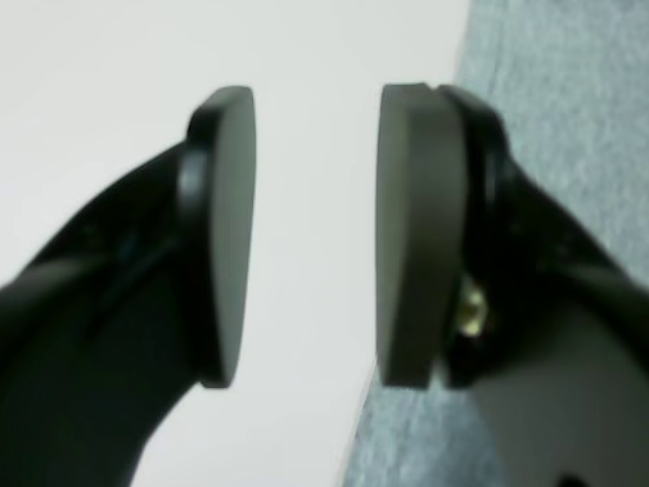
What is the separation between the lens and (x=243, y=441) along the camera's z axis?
0.280 meters

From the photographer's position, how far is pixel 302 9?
372mm

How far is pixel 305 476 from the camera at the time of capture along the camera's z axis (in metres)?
0.277

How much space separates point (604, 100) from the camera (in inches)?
14.72

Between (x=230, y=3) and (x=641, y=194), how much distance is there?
0.237m

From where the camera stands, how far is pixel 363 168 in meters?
0.336

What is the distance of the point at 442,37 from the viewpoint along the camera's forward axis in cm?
37.8

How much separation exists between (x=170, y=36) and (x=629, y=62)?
256 millimetres

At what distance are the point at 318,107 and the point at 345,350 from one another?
123mm

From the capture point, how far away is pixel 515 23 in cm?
38.9

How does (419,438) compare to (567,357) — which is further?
(419,438)

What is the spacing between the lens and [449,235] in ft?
0.299

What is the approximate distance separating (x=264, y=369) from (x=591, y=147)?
205 mm

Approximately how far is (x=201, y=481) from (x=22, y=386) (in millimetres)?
220

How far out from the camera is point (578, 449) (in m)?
0.077

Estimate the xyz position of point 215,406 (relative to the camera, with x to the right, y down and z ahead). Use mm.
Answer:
(-42, 63, 284)

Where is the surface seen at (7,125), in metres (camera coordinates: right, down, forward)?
(-0.146, -0.055, 0.321)

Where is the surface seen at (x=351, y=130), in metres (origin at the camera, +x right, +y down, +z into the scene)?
(0.014, -0.057, 0.345)

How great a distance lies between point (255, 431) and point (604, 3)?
0.317 meters
